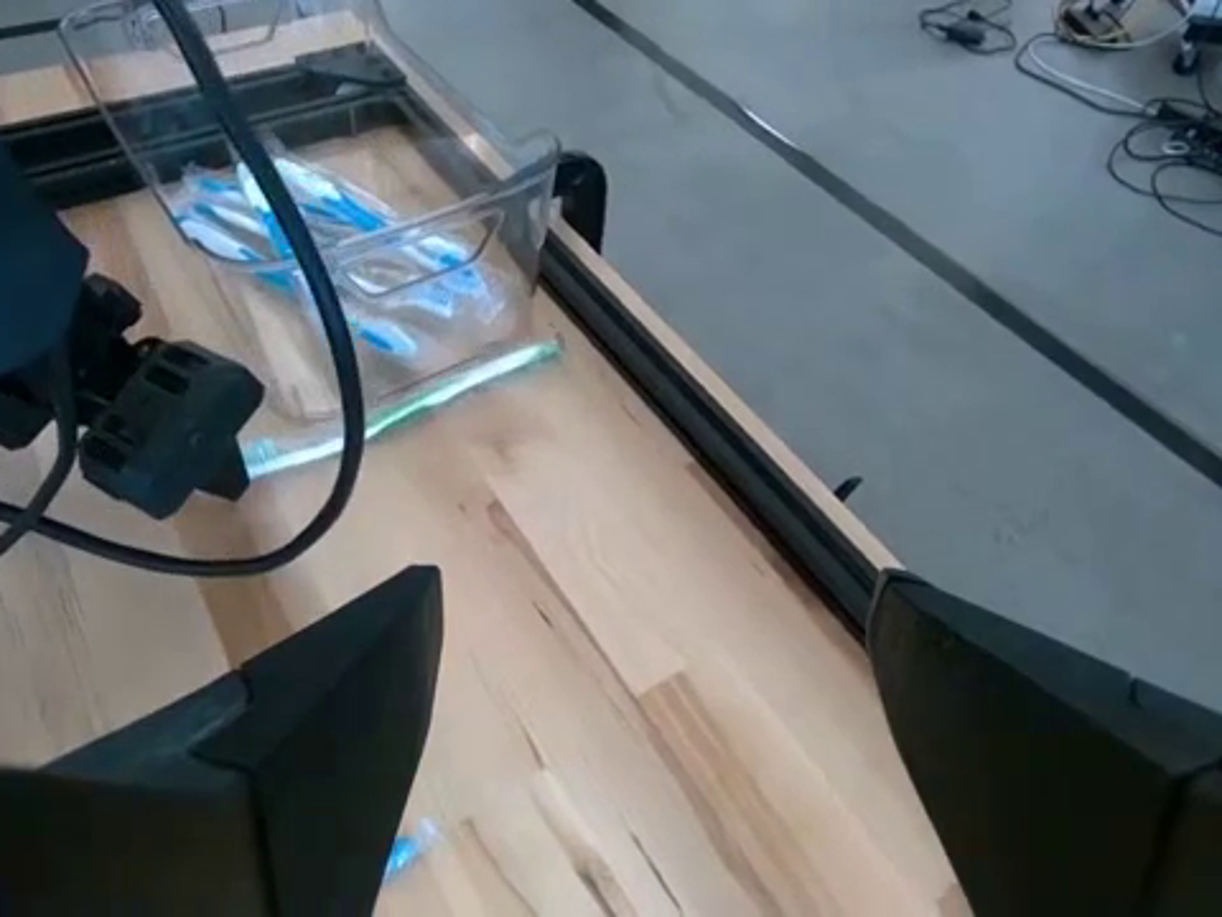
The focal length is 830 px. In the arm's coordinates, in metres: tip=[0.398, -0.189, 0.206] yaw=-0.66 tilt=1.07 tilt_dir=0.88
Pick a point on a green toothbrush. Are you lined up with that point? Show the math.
Green toothbrush: pixel (403, 401)
Where the gripper would land, going straight down: below the picture
Offset right in the picture ~ -0.090 m
Offset up in the picture ~ 0.240 m
Picture right, in the arm's axes = (cos(yaw), sin(yaw)) = (cos(-0.66), sin(-0.66)) = (0.790, -0.613)
Picture up, in the arm's axes = (-sin(yaw), cos(yaw)) = (0.613, 0.790)
Move = offset right * picture right + offset up * picture up = -0.090 * (0.790, -0.613) + 0.240 * (0.613, 0.790) = (0.076, 0.245) m
New position = tip + move = (0.398, -0.189) + (0.076, 0.245) = (0.474, 0.056) m
Length of the move = sqrt(0.076**2 + 0.245**2) = 0.257 m
Lined up (within 0.02 m)? 0.257 >= 0.02, so no
